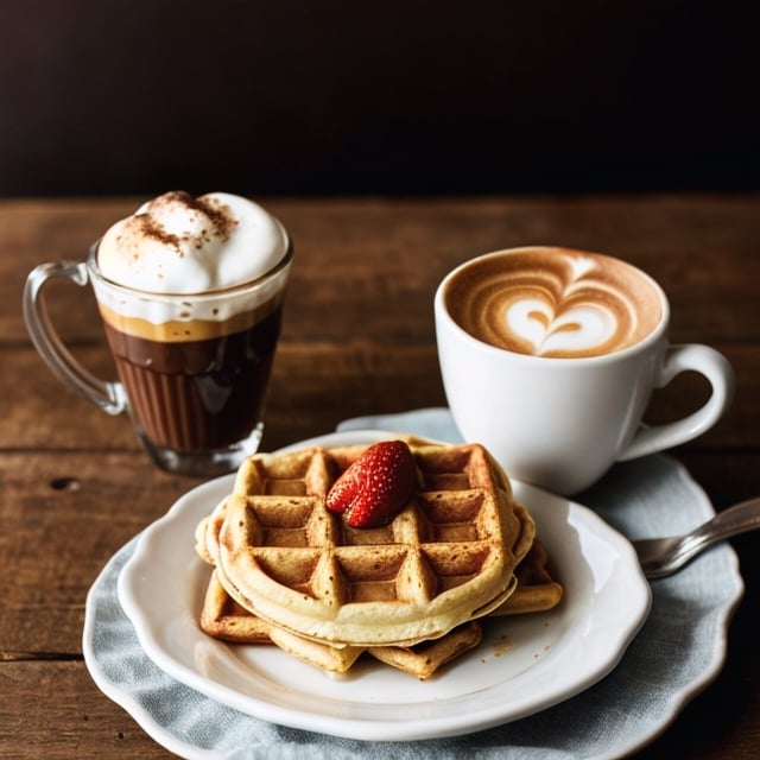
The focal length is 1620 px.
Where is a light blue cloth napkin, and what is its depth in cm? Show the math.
Position in the image: (536, 736)
Edge pixels: (113, 698), (735, 603)
Span in the image = √((735 - 113)² + (698 - 603)²) = 629 px
Physical span ≈ 23.5 cm
Distance from the camera = focal length · physical span / span in the image = 1620 · 23.5 / 629 = 60.5 cm
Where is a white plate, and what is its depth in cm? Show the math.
Position in the image: (375, 688)
Edge pixels: (137, 634), (639, 627)
Span in the image = √((639 - 137)² + (634 - 627)²) = 502 px
Physical span ≈ 18.9 cm
Distance from the camera = focal length · physical span / span in the image = 1620 · 18.9 / 502 = 61.0 cm
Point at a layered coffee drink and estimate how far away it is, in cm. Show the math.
Position in the image: (192, 316)
Edge pixels: (176, 468), (192, 197)
Span in the image = √((192 - 176)² + (468 - 197)²) = 271 px
Physical span ≈ 12.0 cm
Distance from the camera = focal length · physical span / span in the image = 1620 · 12.0 / 271 = 71.7 cm
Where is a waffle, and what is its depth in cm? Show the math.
Position in the image: (367, 564)
Edge pixels: (198, 550), (531, 543)
Span in the image = √((531 - 198)² + (550 - 543)²) = 333 px
Physical span ≈ 12.7 cm
Distance from the camera = focal length · physical span / span in the image = 1620 · 12.7 / 333 = 61.8 cm
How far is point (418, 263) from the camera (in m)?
0.952
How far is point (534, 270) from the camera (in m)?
0.738
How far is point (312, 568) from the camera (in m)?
0.616
